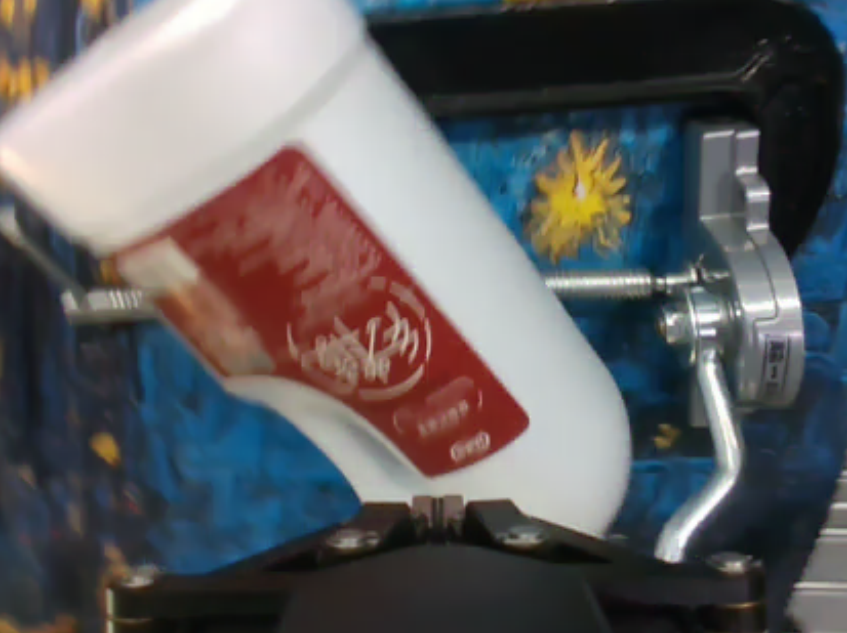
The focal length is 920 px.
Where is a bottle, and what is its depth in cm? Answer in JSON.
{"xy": [228, 152], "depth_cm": 26.5}
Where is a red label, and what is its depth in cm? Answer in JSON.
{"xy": [292, 300], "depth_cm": 28.9}
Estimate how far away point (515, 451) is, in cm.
32.4
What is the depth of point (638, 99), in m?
0.372
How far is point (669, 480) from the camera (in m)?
0.478
